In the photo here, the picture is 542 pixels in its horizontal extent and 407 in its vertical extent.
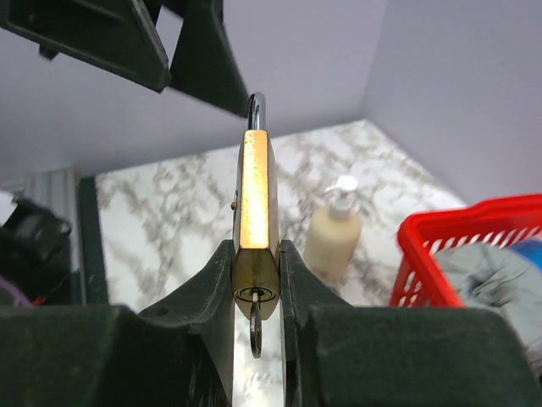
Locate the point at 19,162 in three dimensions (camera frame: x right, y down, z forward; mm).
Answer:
(-507, -86, 657)

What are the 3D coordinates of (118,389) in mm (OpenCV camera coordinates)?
(-19, 22, 40)

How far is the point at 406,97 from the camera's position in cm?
79.0

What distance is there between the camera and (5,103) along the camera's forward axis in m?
0.582

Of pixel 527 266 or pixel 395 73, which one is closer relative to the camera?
pixel 527 266

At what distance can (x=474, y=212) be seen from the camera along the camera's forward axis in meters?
0.337

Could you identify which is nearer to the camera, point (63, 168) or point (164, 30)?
point (164, 30)

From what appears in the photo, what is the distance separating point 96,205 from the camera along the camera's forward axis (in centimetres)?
64.2

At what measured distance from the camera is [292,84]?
80.1 cm

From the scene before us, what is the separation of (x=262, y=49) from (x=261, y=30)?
1.49 inches

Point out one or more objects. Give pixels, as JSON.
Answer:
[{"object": "key", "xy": [256, 329]}]

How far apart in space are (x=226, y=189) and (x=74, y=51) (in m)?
0.537

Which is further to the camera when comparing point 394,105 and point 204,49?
point 394,105

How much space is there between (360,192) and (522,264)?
1.402 feet

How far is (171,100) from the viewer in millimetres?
704

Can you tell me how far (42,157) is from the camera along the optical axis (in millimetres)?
669

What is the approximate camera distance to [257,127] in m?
0.131

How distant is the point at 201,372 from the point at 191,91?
0.216m
